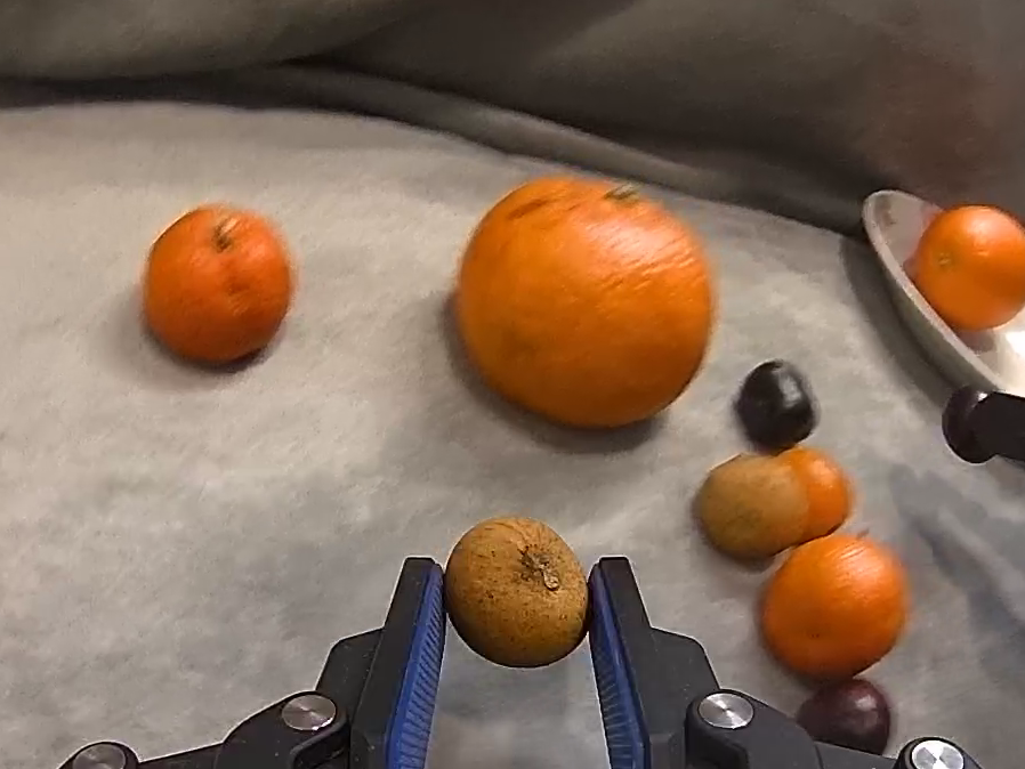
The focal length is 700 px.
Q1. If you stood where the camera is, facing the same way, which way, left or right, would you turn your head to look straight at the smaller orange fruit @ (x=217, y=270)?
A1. left

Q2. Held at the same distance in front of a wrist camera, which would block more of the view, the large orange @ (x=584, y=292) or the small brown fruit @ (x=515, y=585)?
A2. the large orange

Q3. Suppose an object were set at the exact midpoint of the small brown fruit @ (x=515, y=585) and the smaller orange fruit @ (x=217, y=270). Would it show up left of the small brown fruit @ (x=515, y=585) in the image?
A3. yes

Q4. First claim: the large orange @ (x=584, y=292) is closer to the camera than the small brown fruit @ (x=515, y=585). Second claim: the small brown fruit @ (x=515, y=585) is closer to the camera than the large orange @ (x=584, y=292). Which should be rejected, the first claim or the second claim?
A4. the first claim

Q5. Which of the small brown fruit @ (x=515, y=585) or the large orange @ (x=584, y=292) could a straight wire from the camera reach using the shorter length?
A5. the small brown fruit

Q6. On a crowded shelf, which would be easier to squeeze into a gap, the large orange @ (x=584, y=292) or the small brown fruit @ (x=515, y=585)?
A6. the small brown fruit

